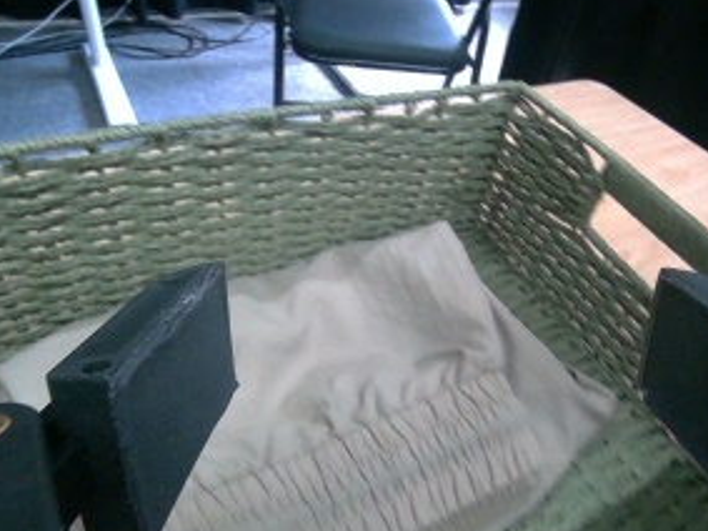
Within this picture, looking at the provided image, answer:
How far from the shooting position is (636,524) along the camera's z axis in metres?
0.254

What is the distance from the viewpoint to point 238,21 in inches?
83.45

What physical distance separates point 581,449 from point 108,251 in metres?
0.260

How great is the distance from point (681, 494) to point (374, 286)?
19.8cm

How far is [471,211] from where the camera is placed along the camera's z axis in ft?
1.281

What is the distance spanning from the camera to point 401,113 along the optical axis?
0.311 meters

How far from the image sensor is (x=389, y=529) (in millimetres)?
215

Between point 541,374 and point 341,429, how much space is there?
107 millimetres

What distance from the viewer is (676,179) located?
19.80 inches

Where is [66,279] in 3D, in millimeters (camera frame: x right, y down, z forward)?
(-140, 7, 273)

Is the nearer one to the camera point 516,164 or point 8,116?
point 516,164

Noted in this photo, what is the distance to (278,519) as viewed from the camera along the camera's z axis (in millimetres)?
208

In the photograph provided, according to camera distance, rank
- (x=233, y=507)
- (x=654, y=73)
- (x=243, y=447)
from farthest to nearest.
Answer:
1. (x=654, y=73)
2. (x=243, y=447)
3. (x=233, y=507)

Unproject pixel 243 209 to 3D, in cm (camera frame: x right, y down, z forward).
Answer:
(-5.9, -3.0, 29.8)

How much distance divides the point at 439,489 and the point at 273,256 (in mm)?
167

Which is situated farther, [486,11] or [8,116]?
[8,116]

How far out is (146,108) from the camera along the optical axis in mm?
1606

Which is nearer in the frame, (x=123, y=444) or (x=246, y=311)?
(x=123, y=444)

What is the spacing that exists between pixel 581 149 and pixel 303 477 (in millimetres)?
228

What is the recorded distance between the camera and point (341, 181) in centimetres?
31.9

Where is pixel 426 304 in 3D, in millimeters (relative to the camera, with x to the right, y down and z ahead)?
(40, 21, 293)

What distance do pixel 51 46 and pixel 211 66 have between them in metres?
0.481

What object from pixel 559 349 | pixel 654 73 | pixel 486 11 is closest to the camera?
pixel 559 349
